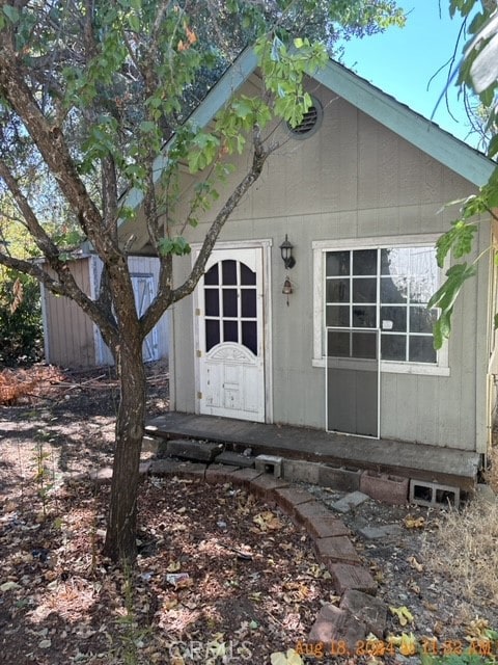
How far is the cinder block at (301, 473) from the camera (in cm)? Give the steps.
Endpoints: (282, 468), (319, 474)
Physical size ≈ 36.9 cm
Size in the image = √((319 − 282)² + (474 − 468)²) = 37 px
Focal length ≈ 480 px
Depth = focal length × physical size / size in the image = 480 × 36.9 / 37 = 478.7 cm
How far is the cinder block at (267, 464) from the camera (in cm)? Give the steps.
Endpoints: (254, 466), (282, 466)
Physical size ≈ 28.2 cm
Size in the image = 282 − 254 = 28 px
Depth = focal length × physical size / size in the image = 480 × 28.2 / 28 = 483.4 cm
